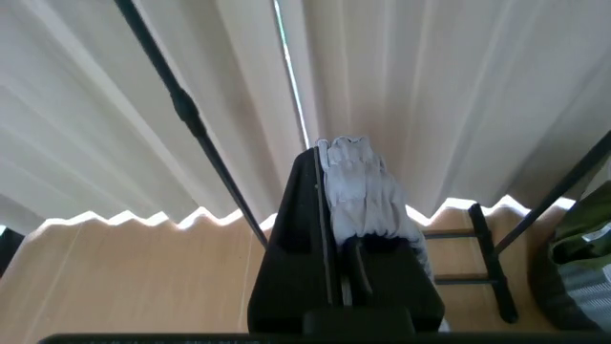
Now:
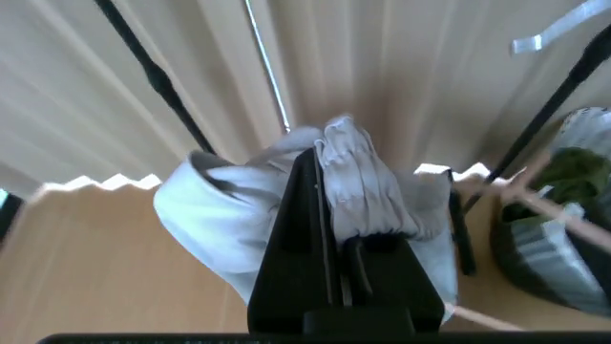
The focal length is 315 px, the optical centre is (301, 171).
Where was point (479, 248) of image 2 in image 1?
[517, 292]
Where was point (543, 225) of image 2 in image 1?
[604, 268]
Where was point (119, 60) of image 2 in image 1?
[139, 90]
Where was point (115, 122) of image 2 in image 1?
[127, 155]
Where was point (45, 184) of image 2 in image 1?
[47, 220]
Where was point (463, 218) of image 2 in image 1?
[497, 257]
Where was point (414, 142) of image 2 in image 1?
[442, 176]
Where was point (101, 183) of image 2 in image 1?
[108, 219]
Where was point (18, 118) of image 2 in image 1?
[27, 150]
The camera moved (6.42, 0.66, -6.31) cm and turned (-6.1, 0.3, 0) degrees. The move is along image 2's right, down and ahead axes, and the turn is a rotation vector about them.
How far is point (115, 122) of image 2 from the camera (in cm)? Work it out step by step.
Match in image 1: (127, 155)
Lens distortion: small
With the camera's turn undone = (127, 155) rotated by (6.1, -0.3, 0) degrees = (123, 121)
Disparity in x = 123 - 115 = 8 px, too small to triangulate
Depth by eye: about 103.4 cm
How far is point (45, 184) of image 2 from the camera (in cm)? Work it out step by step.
Match in image 1: (47, 220)
Lens distortion: small
With the camera's turn undone = (47, 220) rotated by (6.1, -0.3, 0) degrees = (47, 186)
Disparity in x = 47 - 45 = 2 px, too small to triangulate
Depth by eye: about 157.9 cm
